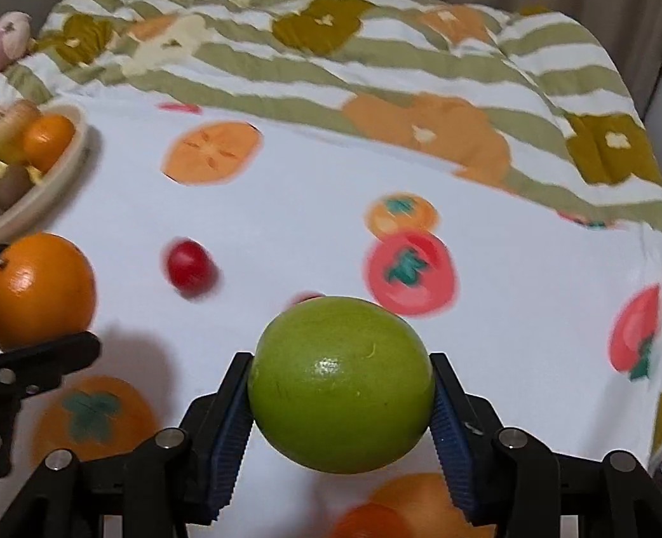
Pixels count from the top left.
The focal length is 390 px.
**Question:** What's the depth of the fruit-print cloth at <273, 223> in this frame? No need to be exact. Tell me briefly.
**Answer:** Estimated at 26 centimetres.

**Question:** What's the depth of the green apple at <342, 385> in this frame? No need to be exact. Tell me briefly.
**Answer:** Estimated at 9 centimetres.

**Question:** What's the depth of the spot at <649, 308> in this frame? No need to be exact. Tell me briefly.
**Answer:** Estimated at 18 centimetres.

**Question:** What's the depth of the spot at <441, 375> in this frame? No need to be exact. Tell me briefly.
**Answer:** Estimated at 10 centimetres.

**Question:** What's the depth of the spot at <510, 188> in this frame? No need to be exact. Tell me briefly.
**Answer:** Estimated at 51 centimetres.

